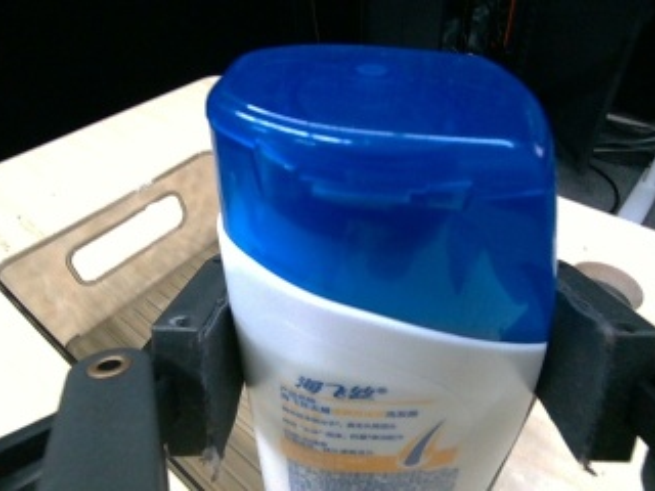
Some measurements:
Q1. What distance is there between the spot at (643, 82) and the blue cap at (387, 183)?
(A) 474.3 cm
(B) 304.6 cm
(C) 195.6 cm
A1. C

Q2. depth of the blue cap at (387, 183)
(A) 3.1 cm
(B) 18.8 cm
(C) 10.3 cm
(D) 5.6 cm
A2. D

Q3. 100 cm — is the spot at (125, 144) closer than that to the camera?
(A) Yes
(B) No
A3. A

